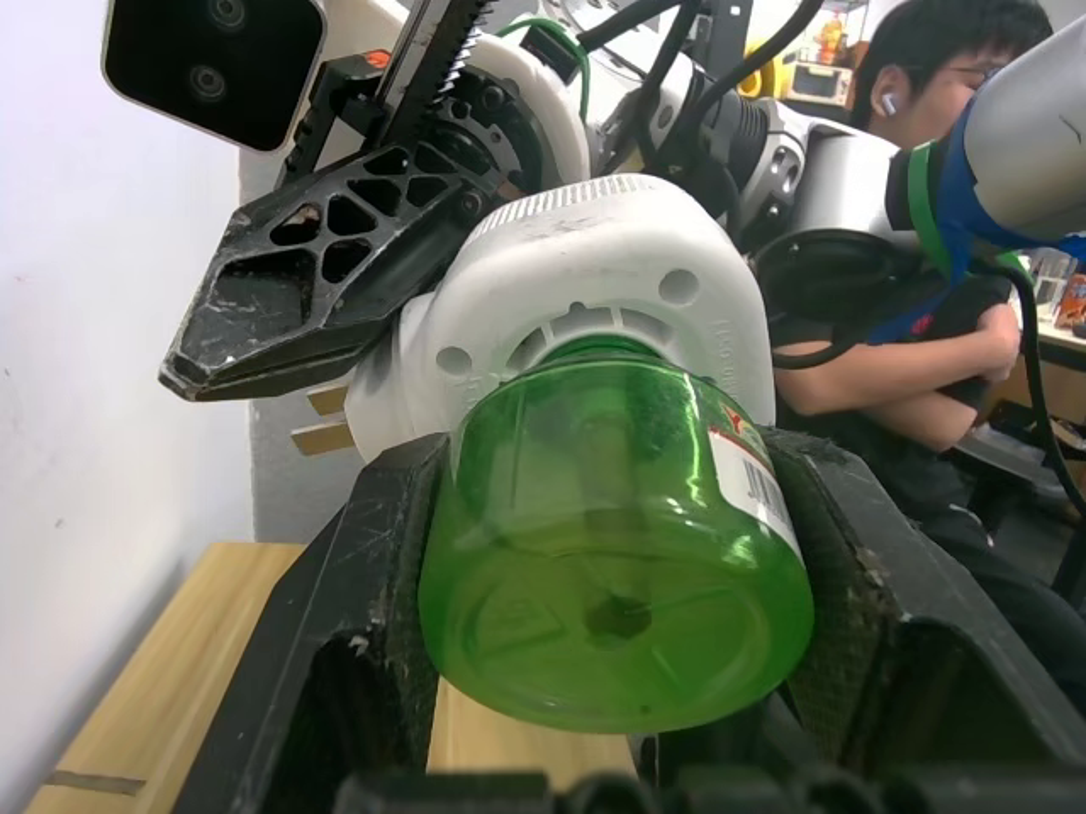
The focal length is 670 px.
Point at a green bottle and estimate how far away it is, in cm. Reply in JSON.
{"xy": [613, 585], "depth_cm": 6.7}
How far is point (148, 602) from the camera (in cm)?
45.1
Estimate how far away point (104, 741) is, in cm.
33.8
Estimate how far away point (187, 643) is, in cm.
41.5
